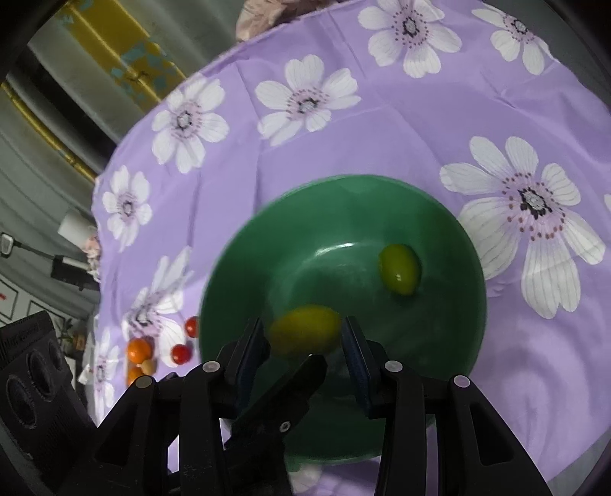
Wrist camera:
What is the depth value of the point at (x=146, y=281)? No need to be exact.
41 cm
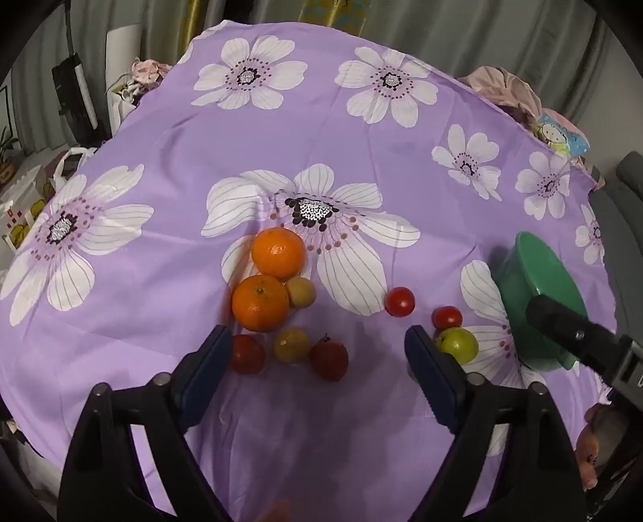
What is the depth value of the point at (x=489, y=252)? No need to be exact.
32 cm
